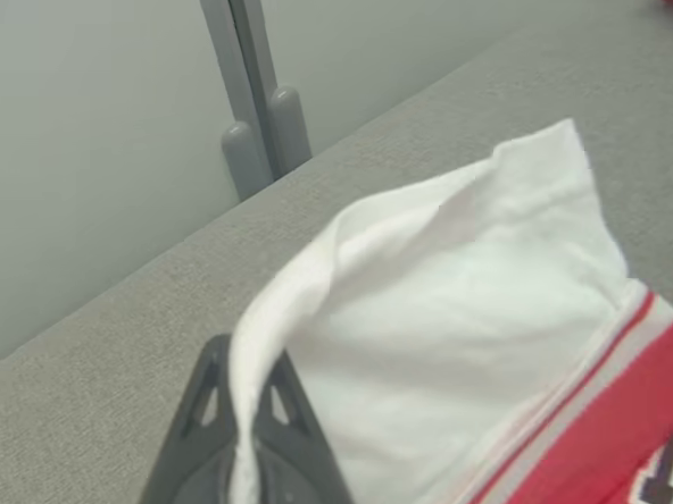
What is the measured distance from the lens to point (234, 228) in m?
0.330

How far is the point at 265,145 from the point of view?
0.666 meters

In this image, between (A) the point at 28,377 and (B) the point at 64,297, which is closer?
(A) the point at 28,377

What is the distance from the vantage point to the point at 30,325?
0.559 meters

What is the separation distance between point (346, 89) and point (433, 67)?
5.88 inches

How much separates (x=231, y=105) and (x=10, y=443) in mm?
428

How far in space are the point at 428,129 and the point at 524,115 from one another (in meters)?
0.054

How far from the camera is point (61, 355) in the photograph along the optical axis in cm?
28.0

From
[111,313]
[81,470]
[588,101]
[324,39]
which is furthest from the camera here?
[324,39]

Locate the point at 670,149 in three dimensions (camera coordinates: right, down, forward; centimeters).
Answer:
(16.3, -5.0, 30.4)

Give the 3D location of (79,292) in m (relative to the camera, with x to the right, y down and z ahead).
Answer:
(-0.279, 0.044, 0.580)

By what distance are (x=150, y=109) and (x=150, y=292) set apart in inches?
11.41

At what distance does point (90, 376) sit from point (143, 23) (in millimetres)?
343

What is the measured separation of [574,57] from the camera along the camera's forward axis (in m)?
0.383

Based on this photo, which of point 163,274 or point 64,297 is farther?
point 64,297

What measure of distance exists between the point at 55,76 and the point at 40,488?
355mm

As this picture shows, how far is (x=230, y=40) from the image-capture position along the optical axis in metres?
0.552

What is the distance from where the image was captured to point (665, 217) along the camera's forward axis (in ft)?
0.896

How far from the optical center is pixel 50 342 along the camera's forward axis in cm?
29.0

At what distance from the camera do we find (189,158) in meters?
0.592

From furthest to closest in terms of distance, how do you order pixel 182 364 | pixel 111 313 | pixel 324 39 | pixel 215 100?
pixel 324 39, pixel 215 100, pixel 111 313, pixel 182 364

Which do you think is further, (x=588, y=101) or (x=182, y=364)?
(x=588, y=101)

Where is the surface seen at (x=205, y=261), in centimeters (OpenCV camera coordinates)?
(-7.4, 0.6, 31.1)
